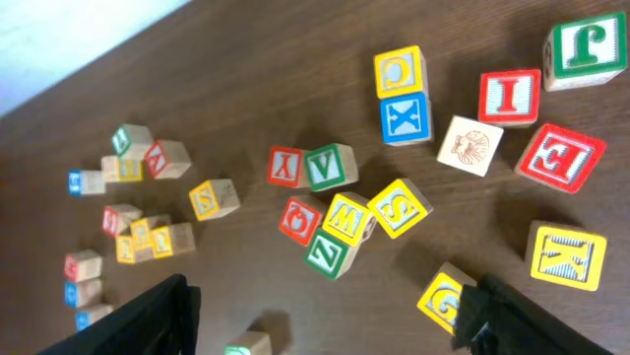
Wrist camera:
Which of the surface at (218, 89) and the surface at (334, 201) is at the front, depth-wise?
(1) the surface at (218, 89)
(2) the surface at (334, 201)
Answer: (2) the surface at (334, 201)
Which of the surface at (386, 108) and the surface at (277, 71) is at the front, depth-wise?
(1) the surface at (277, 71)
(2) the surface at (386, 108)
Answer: (2) the surface at (386, 108)
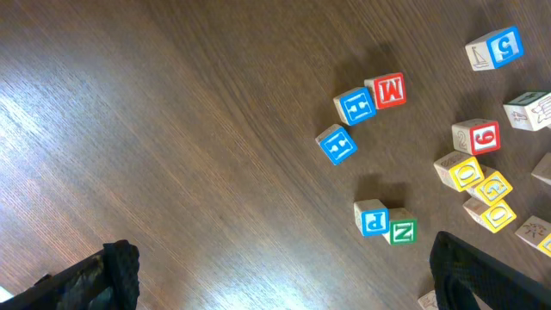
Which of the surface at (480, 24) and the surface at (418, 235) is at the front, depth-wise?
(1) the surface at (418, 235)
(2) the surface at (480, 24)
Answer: (2) the surface at (480, 24)
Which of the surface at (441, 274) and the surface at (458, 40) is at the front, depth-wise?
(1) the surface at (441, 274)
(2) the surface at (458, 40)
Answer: (1) the surface at (441, 274)
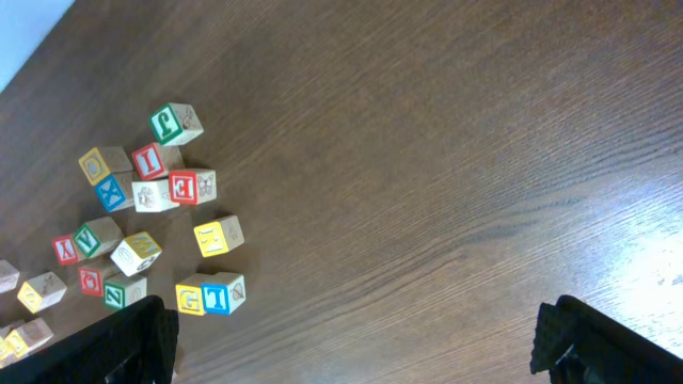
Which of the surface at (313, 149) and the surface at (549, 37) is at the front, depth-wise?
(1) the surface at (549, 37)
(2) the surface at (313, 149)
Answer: (1) the surface at (549, 37)
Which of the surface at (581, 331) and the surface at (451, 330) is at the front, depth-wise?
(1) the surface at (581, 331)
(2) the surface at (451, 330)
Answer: (1) the surface at (581, 331)
